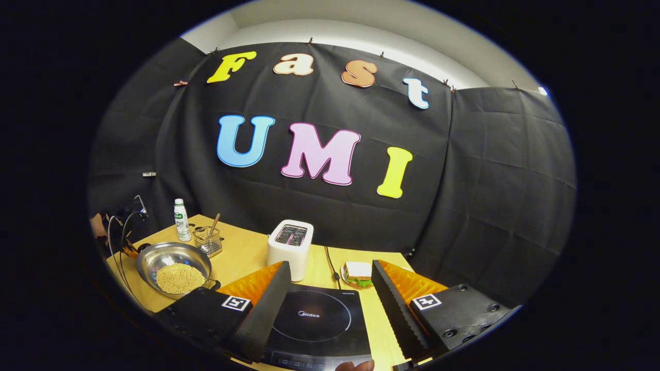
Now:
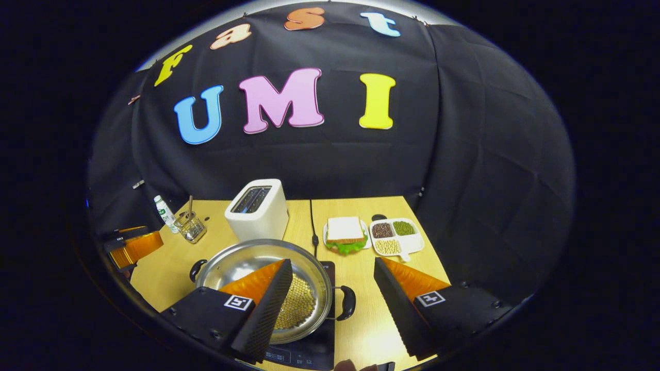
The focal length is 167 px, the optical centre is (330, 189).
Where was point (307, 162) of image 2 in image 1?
[327, 213]
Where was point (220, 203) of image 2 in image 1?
[234, 229]
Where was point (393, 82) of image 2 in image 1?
[410, 157]
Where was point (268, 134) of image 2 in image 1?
[302, 181]
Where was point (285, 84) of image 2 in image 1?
[329, 140]
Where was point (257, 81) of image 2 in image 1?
[307, 128]
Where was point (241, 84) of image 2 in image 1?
[292, 126]
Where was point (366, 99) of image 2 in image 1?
[387, 170]
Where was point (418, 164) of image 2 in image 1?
[414, 228]
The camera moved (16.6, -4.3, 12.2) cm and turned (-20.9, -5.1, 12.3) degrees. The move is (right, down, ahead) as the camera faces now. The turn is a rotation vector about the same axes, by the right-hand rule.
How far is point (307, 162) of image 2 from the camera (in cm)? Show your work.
Match in image 1: (327, 213)
Lens distortion: small
With the camera's turn undone = (327, 213) rotated by (20.9, 5.1, -12.3) degrees = (341, 150)
Disparity in x = 341 - 307 = 34 px
Pixels from centre = 341 - 330 = 11 px
Depth = (focal length * move right - pixels from centre * move ahead) / disparity = (167 * 16.6 - 11 * 12.2) / 34 = (2772.2 - 134.2) / 34 = 2638 / 34 = 77.6 cm
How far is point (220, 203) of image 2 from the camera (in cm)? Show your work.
Match in image 1: (234, 229)
Lens distortion: too large to triangulate
Estimated depth ~ 74.2 cm
